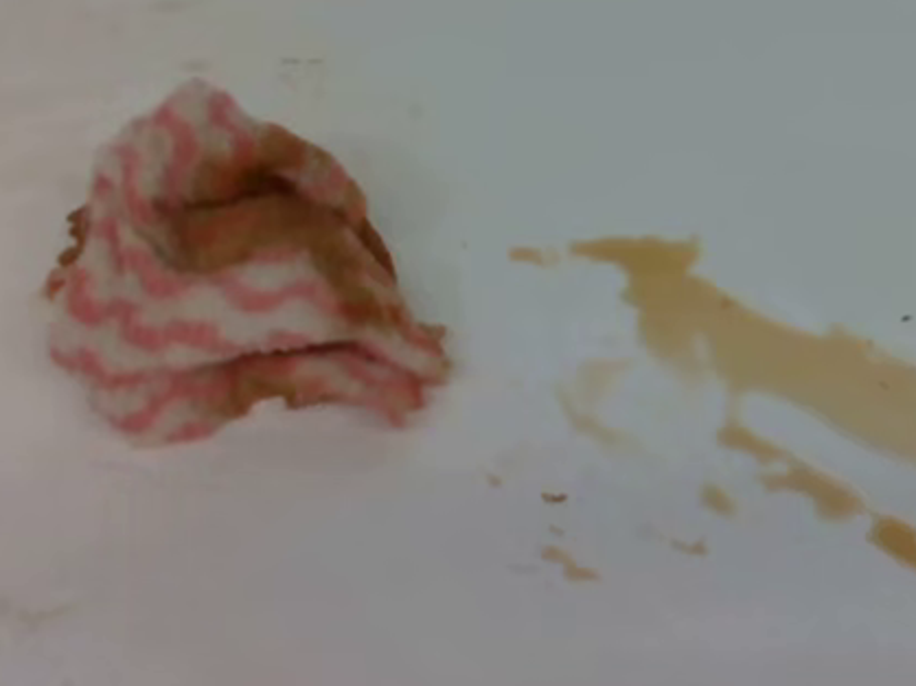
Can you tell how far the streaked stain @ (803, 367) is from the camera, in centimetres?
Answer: Roughly 41.2 cm.
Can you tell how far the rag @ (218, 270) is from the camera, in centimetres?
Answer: Roughly 36.3 cm.
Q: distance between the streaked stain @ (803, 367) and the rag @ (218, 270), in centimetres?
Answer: Roughly 17.6 cm.
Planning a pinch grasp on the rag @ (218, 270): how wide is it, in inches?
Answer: Roughly 3.8 in.
